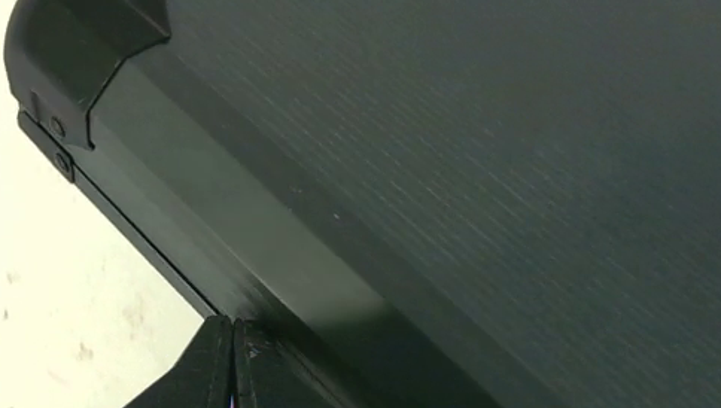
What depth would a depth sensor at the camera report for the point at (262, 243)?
About 131 mm.
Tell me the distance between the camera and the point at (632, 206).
About 167 mm.
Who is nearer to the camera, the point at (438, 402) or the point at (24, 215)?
The point at (438, 402).
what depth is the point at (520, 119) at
About 171 mm.
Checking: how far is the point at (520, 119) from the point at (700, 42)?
About 86 mm.
